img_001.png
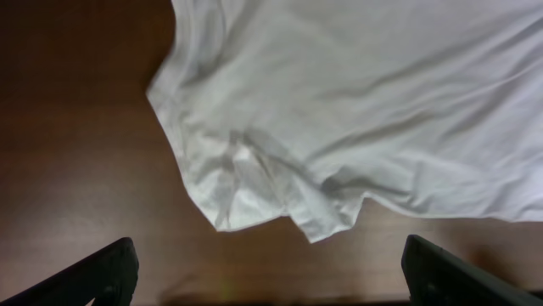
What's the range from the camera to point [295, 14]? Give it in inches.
11.6 in
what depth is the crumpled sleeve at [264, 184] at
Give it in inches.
13.9 in
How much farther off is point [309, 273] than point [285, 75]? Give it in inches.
3.7 in
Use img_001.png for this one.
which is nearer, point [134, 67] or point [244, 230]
Point [134, 67]
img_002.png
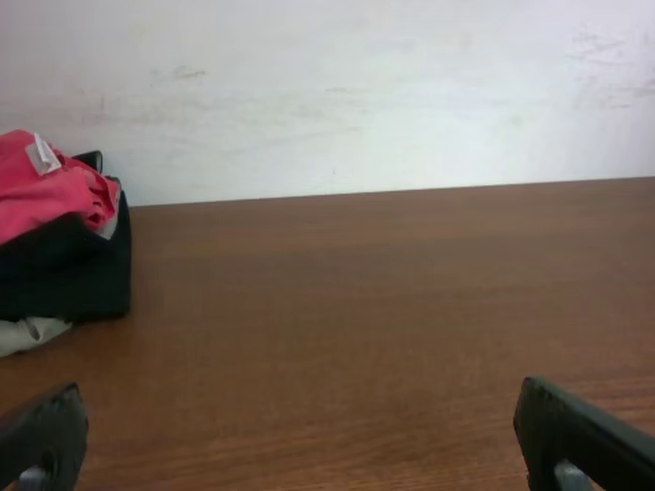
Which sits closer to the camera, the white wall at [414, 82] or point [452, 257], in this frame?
Point [452, 257]
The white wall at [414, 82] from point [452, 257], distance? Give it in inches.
9.8 in
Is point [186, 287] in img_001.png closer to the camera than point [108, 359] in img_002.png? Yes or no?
No
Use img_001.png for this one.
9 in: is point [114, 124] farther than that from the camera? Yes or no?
Yes
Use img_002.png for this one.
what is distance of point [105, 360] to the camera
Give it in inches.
13.3 in
